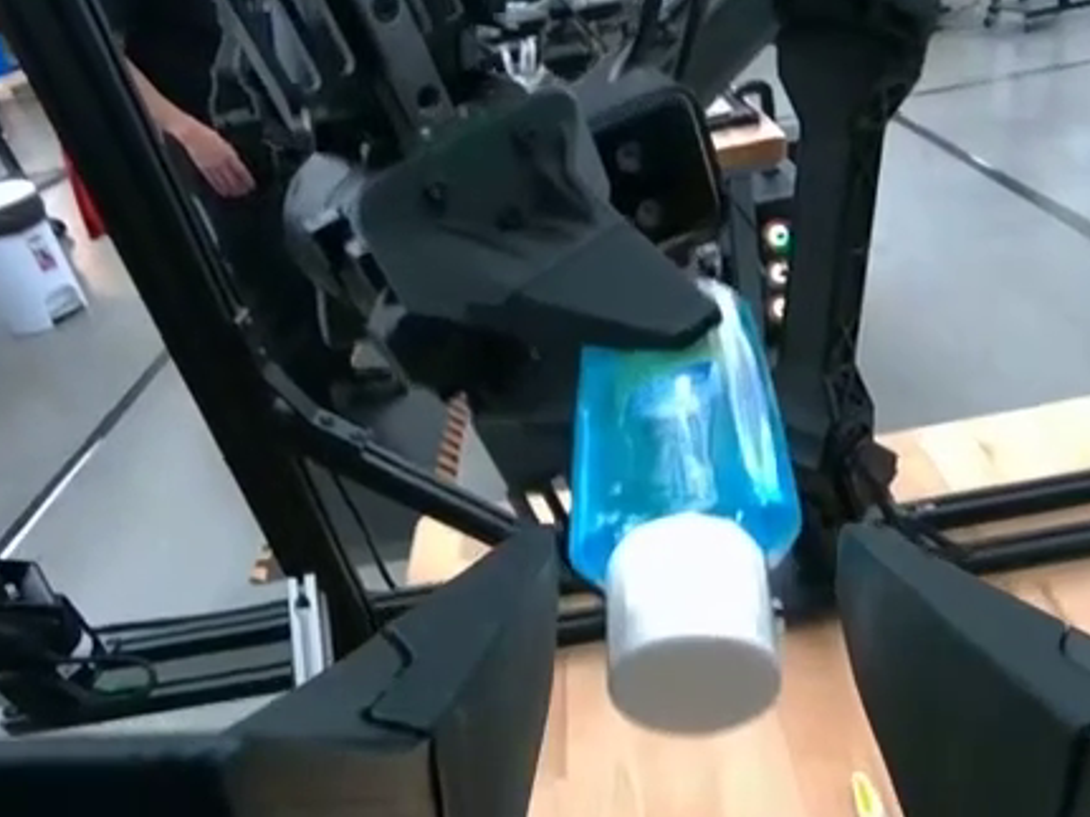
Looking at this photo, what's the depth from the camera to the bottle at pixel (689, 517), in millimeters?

115mm.

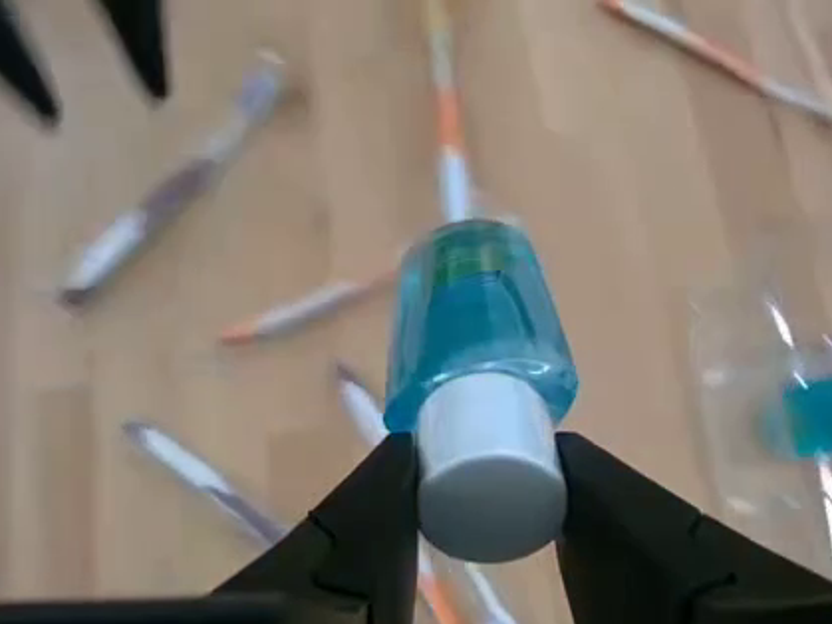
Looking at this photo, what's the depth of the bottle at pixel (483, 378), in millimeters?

106mm.

